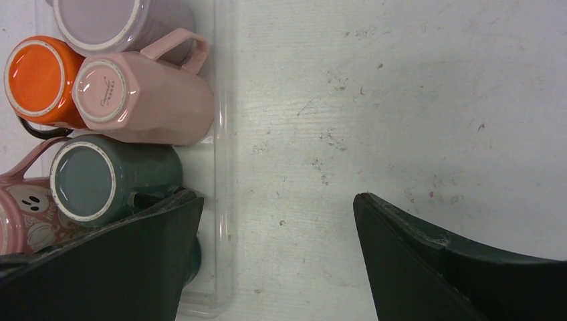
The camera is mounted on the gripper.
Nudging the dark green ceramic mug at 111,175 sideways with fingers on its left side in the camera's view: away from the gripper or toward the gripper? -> toward the gripper
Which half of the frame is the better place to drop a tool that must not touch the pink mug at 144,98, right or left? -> right
